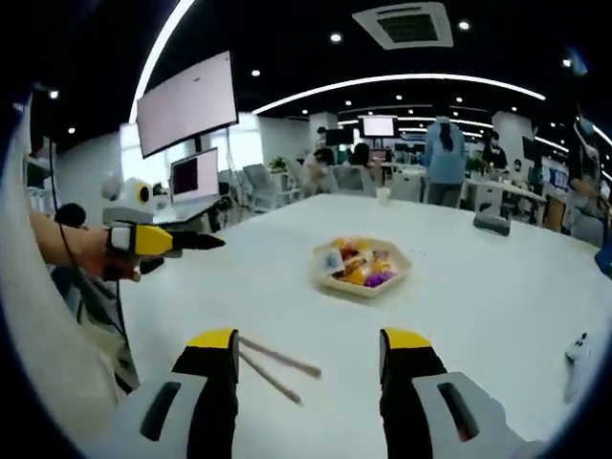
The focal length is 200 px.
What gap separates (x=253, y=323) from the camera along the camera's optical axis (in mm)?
303

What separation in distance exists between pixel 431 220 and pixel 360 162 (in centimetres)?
158.4

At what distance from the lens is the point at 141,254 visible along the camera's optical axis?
0.14 m

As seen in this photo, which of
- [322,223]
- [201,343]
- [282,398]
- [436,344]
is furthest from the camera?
[322,223]

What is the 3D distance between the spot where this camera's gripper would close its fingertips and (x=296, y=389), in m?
0.14

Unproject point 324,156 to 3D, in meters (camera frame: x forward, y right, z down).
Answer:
(2.616, 0.203, -1.107)

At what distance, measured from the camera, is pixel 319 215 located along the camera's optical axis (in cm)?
83.7

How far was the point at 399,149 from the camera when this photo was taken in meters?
4.80

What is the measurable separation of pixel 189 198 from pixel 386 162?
270.9 centimetres

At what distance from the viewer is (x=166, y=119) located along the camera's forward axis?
635 mm

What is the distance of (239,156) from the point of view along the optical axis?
437.2cm

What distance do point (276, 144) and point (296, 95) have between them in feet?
5.27

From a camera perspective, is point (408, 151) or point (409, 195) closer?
point (409, 195)

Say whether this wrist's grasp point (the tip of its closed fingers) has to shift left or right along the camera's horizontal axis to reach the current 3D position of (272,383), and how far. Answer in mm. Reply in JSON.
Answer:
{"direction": "left", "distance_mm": 58}

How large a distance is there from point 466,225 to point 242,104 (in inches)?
206.95

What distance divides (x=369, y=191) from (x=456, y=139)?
114.0 cm

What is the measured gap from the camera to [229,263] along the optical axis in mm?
508

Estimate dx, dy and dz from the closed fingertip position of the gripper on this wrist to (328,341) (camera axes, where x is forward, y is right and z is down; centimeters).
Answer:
(13.3, 1.5, 9.4)

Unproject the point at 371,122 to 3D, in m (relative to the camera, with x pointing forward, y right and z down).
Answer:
(2.504, 0.894, -1.658)

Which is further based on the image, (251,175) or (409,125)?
(409,125)

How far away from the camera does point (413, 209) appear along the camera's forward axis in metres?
0.82

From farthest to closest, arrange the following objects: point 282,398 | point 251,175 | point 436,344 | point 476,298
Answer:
1. point 251,175
2. point 476,298
3. point 436,344
4. point 282,398

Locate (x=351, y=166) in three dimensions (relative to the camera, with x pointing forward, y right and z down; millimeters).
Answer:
(2065, 449, -759)

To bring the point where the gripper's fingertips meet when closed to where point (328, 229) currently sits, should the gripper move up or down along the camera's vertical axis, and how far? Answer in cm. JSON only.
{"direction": "up", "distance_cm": 7.9}

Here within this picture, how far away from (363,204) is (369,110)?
530.9cm

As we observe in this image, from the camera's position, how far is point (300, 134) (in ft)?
17.29

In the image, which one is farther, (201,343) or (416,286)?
(416,286)
